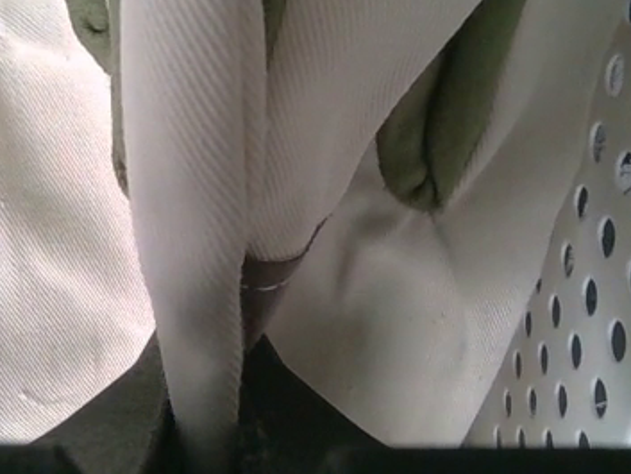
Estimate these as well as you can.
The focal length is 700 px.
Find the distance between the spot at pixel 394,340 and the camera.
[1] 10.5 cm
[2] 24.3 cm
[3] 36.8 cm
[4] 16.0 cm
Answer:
4
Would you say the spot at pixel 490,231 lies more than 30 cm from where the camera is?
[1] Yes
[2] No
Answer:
2
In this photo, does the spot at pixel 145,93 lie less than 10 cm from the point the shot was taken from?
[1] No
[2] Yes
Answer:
2
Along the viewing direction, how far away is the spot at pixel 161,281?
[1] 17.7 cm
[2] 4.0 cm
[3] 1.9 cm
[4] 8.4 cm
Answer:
4
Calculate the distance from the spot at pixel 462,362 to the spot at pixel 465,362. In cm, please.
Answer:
0.1 cm.
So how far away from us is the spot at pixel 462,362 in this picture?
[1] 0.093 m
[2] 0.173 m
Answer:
2
